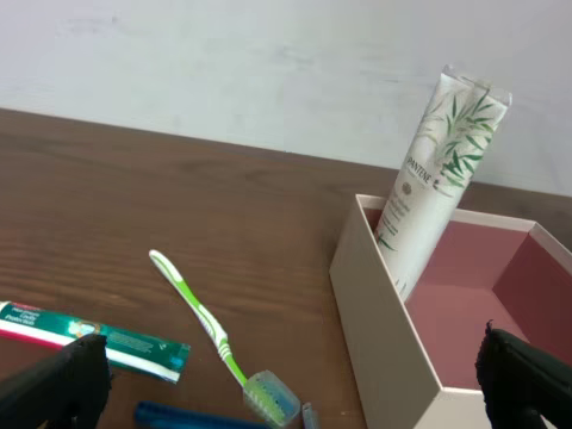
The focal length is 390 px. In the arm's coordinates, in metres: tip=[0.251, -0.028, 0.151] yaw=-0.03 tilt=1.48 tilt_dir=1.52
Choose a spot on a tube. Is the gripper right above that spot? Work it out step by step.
Tube: at (138, 352)
Spot straight below the gripper: below the image
Error right in the image ≈ -0.064 m
Error up in the image ≈ 0.108 m
Image right, in the arm's axes = (cos(yaw), sin(yaw)) = (cos(-0.03), sin(-0.03)) = (1.000, -0.030)
Image up, in the arm's axes = (-sin(yaw), cos(yaw)) = (0.030, 1.000)
Move = error right × image right + error up × image up = -0.064 × (1.000, -0.030) + 0.108 × (0.030, 1.000) = (-0.061, 0.110) m
New position = tip + move = (0.251, -0.028) + (-0.061, 0.110) = (0.190, 0.082) m
Length of the move = √((-0.061)² + 0.110²) = 0.126 m
Lined up (within 0.02 m)? 0.126 ≥ 0.02, so no
